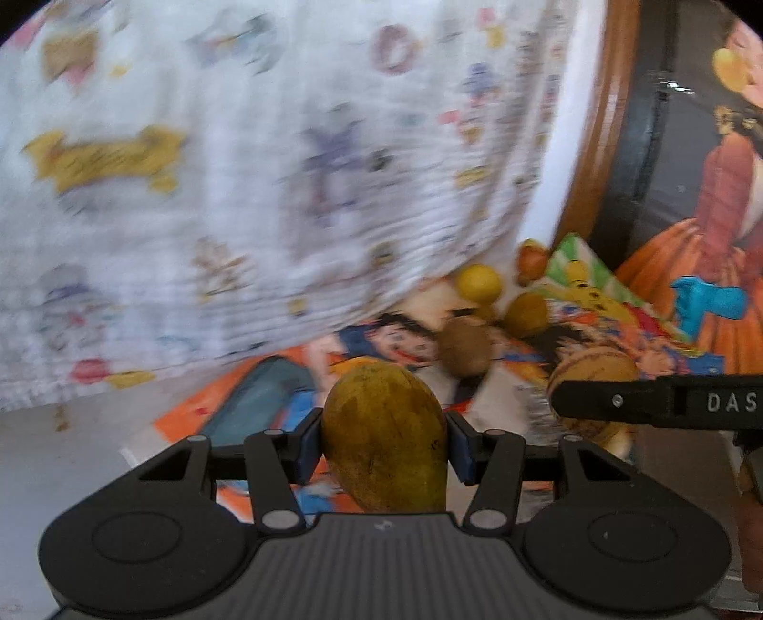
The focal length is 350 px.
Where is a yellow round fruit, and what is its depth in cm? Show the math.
Pixel: (382, 427)
Opposite edges: (322, 438), (447, 436)
Size in the image = sqrt((447 - 322)^2 + (438 - 436)^2) = 125 px
Actual size ≈ 4.6 cm
Distance from the camera = focal length * actual size / size in the image = 350 * 4.6 / 125 = 12.9 cm
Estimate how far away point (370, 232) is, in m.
0.236
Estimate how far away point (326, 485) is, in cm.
19.0
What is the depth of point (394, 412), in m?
0.119
